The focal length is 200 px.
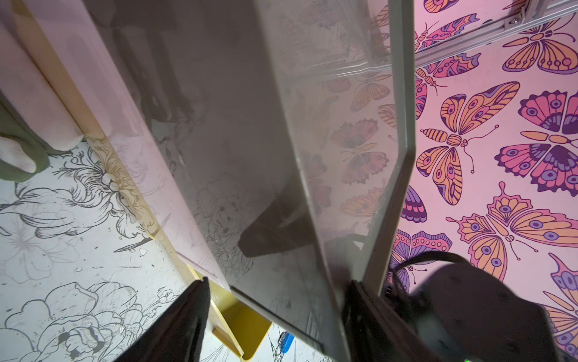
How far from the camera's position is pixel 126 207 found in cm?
20.0

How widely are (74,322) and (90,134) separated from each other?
14.9 cm

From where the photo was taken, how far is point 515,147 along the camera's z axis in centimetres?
52.1

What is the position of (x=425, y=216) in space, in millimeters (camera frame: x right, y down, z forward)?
(466, 117, 647)

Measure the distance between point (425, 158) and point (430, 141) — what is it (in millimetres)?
52

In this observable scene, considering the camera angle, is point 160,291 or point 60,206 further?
point 160,291

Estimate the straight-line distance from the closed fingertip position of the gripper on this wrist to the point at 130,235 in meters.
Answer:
0.18

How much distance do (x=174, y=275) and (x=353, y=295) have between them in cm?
21.1

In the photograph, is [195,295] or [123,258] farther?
[123,258]

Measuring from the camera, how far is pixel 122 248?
19.5 centimetres

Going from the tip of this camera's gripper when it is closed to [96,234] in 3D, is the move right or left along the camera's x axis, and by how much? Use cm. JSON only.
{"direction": "left", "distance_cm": 16.5}

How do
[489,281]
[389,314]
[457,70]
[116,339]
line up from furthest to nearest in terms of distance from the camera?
[457,70]
[116,339]
[489,281]
[389,314]

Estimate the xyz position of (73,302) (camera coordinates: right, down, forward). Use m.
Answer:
(-0.173, 0.098, 0.170)

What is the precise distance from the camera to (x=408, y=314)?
0.585 feet

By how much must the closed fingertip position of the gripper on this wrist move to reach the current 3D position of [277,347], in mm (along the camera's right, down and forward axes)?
(-4, 212, 240)

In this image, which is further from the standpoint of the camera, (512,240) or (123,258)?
(512,240)

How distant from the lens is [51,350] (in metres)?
0.16

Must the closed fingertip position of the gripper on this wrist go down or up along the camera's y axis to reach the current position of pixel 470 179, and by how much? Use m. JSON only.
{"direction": "up", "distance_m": 0.046}

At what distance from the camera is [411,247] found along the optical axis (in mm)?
673

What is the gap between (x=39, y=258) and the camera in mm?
158

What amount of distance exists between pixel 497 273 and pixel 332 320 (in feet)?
2.47

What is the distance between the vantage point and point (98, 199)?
0.608 feet

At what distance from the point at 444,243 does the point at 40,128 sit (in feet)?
2.81

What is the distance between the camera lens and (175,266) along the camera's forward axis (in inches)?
8.99

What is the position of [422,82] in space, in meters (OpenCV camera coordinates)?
(0.457, -0.284, 0.647)

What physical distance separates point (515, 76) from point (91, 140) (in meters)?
0.87

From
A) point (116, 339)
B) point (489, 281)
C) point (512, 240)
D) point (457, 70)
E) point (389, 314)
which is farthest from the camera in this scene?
point (457, 70)
